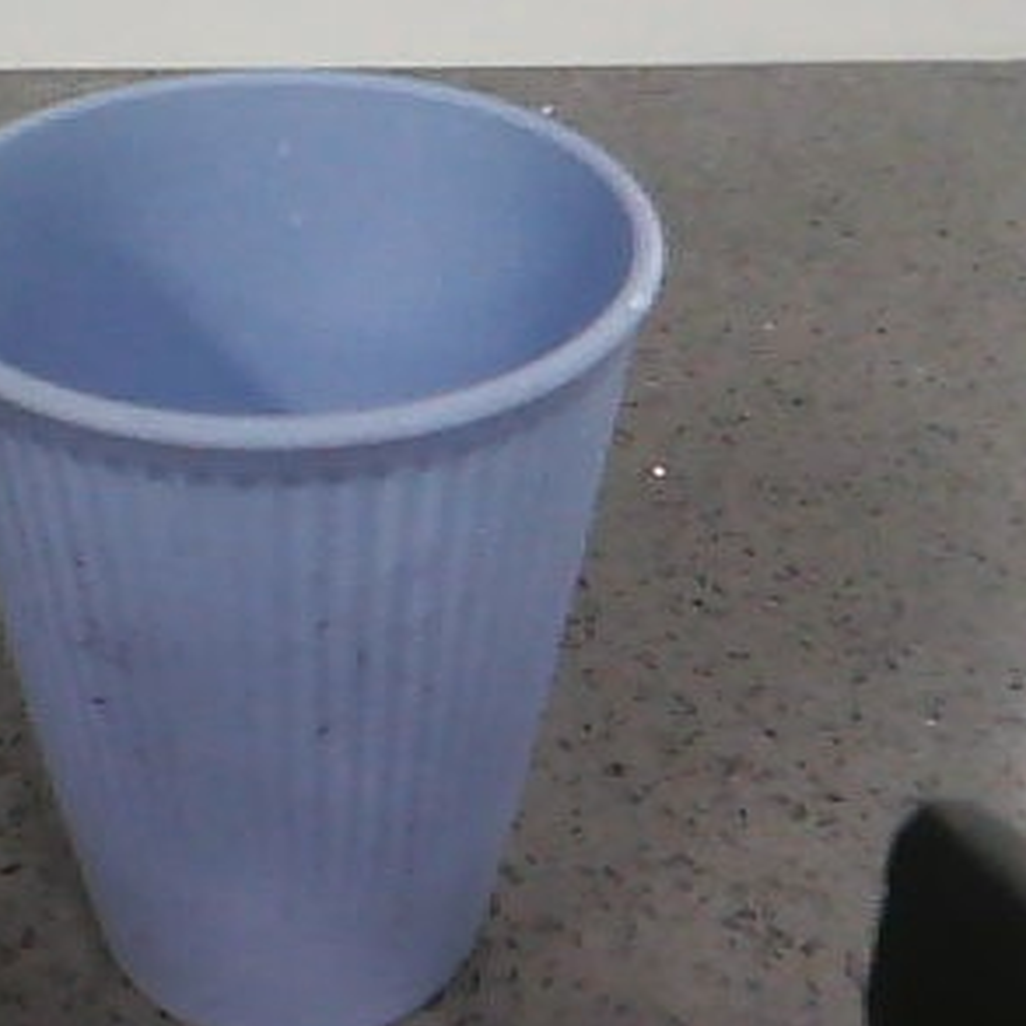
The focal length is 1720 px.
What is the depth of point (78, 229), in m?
0.210
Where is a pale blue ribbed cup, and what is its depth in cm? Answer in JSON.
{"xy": [281, 341], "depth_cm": 22.2}
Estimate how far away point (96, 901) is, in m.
0.228
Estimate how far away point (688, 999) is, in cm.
23.1
